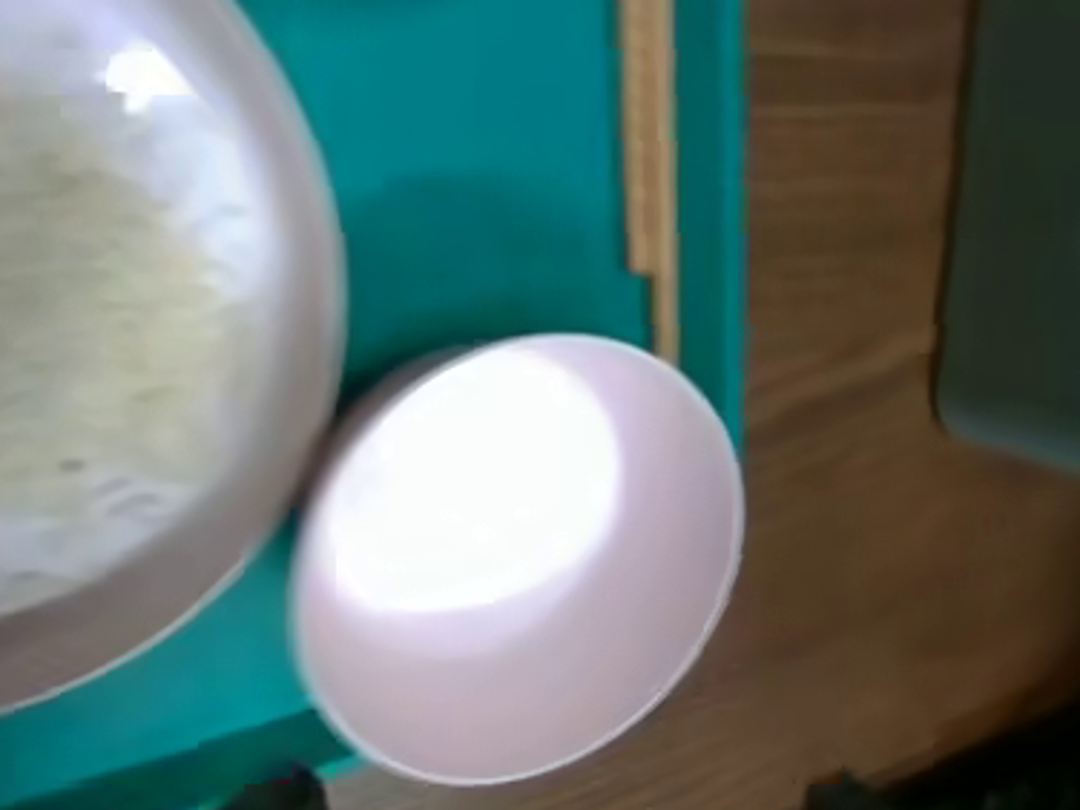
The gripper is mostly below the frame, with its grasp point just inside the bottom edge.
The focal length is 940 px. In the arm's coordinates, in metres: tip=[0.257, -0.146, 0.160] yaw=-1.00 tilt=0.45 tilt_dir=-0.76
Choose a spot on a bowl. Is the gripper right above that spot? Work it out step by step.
Bowl: at (524, 541)
Where the gripper would land: (298, 422)
Offset right in the image ≈ 0.065 m
Offset up in the image ≈ -0.051 m
Image right, in the arm's axes = (cos(yaw), sin(yaw)) = (cos(-1.00), sin(-1.00)) = (0.540, -0.841)
Image up, in the arm's axes = (-sin(yaw), cos(yaw)) = (0.841, 0.540)
Move = offset right × image right + offset up × image up = 0.065 × (0.540, -0.841) + (-0.051) × (0.841, 0.540) = (-0.008, -0.082) m
Target = tip + move = (0.257, -0.146) + (-0.008, -0.082) = (0.249, -0.228) m
Distance to move = √((-0.008)² + (-0.082)²) = 0.082 m
Lined up (within 0.02 m)? 0.082 ≥ 0.02, so no
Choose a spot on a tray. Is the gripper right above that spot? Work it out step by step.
Tray: at (446, 53)
Where the gripper would land: (298, 422)
Offset right in the image ≈ 0.045 m
Offset up in the image ≈ 0.083 m
Image right, in the arm's axes = (cos(yaw), sin(yaw)) = (cos(-1.00), sin(-1.00)) = (0.540, -0.841)
Image up, in the arm's axes = (-sin(yaw), cos(yaw)) = (0.841, 0.540)
Move = offset right × image right + offset up × image up = 0.045 × (0.540, -0.841) + 0.083 × (0.841, 0.540) = (0.094, 0.007) m
Target = tip + move = (0.257, -0.146) + (0.094, 0.007) = (0.351, -0.139) m
Distance to move = √(0.094² + 0.007²) = 0.094 m
Lined up (within 0.02 m)? 0.094 ≥ 0.02, so no
